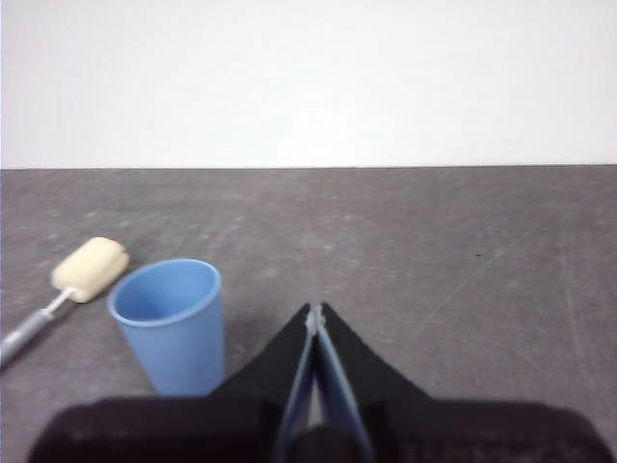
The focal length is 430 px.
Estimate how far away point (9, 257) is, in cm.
60.8
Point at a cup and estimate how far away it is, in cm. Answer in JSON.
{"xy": [166, 308], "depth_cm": 36.0}
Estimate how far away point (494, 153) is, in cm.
72.9
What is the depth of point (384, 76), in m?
0.695
